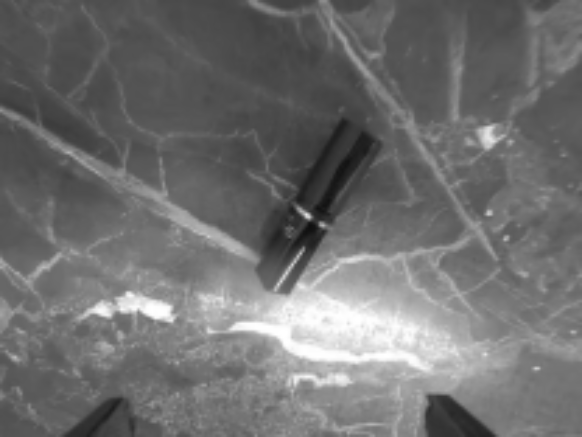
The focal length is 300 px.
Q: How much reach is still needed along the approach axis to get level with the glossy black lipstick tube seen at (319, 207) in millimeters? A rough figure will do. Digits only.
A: 56
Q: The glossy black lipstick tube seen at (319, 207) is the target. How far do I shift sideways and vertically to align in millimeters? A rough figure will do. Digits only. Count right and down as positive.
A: (18, -42)
